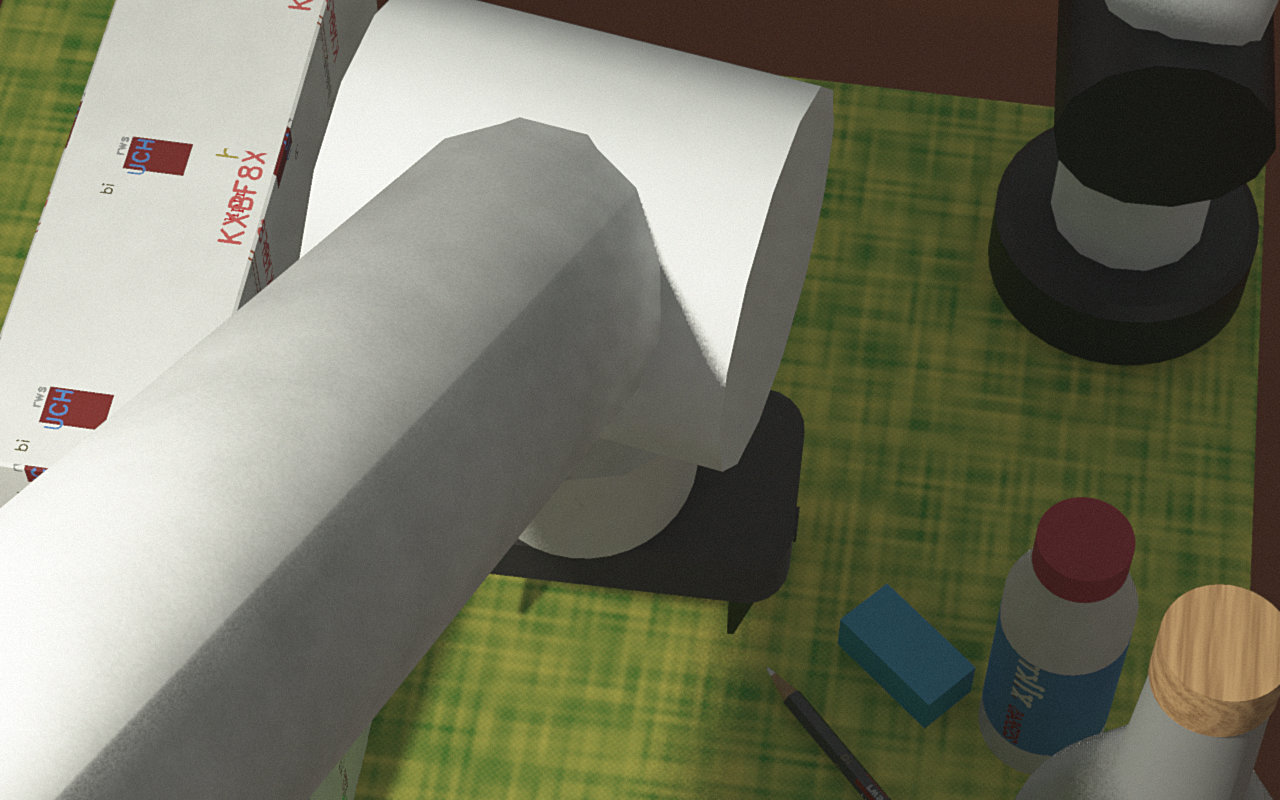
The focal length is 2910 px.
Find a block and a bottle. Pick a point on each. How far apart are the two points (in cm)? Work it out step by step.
Block: pixel (906, 655), depth ~ 97.3 cm
Bottle: pixel (1060, 635), depth ~ 89.5 cm
Gap across the image ~ 4.2 cm
Depth gap = 97.3 - 89.5 = 7.8 cm
Total distance = sqrt(gap across the image**2 + depth gap**2) = sqrt(4.2**2 + 7.8**2) = 8.9 cm
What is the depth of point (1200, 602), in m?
0.66
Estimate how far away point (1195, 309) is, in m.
1.03
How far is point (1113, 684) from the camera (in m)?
0.93
